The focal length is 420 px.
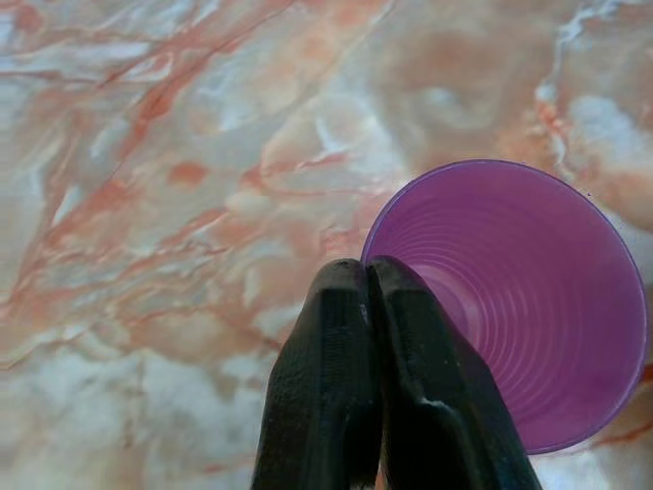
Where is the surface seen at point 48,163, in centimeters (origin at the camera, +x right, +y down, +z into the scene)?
(-19.7, -5.8, 28.5)

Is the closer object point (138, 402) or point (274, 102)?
point (138, 402)

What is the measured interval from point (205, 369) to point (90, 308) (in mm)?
80

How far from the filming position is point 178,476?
0.588ft

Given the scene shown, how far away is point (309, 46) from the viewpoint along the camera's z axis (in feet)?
0.962

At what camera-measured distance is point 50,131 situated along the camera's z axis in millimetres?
301

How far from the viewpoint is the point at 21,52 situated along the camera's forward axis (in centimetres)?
35.7

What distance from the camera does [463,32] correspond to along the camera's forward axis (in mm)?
275

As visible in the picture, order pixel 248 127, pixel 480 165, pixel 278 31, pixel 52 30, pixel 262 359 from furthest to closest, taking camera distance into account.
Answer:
pixel 52 30 > pixel 278 31 > pixel 248 127 > pixel 262 359 > pixel 480 165

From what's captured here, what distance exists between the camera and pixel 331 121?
257 millimetres

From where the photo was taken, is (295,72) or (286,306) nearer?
(286,306)

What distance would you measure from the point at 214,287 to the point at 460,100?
179 millimetres

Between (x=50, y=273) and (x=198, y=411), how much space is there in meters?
0.130

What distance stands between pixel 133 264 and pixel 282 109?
0.433 ft

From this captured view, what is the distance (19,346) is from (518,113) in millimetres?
305

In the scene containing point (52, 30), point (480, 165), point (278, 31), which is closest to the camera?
point (480, 165)

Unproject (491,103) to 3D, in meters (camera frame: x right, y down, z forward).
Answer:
(0.094, -0.085, 0.245)

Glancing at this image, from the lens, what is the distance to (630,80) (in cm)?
23.6

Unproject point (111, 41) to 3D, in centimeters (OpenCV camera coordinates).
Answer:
(-18.3, -17.0, 34.0)

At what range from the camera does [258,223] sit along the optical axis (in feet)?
0.759

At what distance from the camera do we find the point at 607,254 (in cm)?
12.1

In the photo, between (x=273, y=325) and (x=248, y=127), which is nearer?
(x=273, y=325)

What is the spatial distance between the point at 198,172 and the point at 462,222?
0.570 feet
